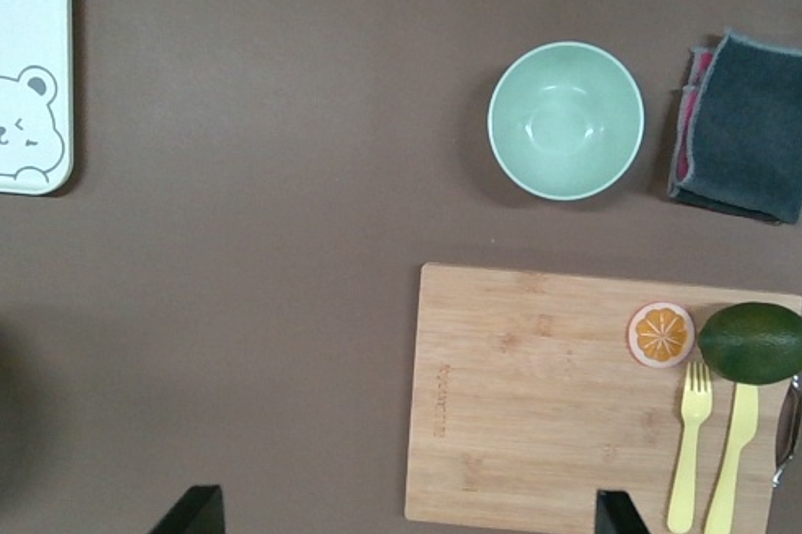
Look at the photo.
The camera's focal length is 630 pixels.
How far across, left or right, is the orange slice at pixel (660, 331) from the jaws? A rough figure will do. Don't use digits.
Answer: right nineteen centimetres
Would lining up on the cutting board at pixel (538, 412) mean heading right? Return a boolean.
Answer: true
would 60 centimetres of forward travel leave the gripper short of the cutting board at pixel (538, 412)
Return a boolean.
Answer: false
